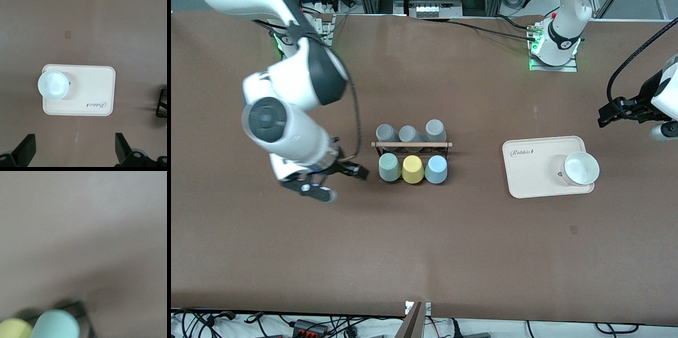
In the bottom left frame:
Question: Find the distance between the surface at (x=60, y=315) and the camera.
Answer: Around 34.2 centimeters.

Question: How far from the camera would you say the surface at (x=44, y=257) is?
Answer: Around 42.9 centimeters.

Question: What is the true 3D distance from the surface at (x=60, y=315) to the surface at (x=70, y=288)?
Answer: Around 9.9 centimeters.

Question: Estimate the camera's range to the surface at (x=71, y=201).
Answer: Around 40.4 centimeters.

Question: What's the camera's distance to the surface at (x=59, y=237)?
Answer: Around 41.9 centimeters.

Question: Depth to the surface at (x=70, y=288), please.
Answer: Around 43.6 centimeters.

Question: How far into the scene is the surface at (x=111, y=281), counting from the camera?
Answer: Around 42.4 centimeters.

Question: What's the camera depth reading for the surface at (x=126, y=317)?
Answer: Around 43.6 centimeters.

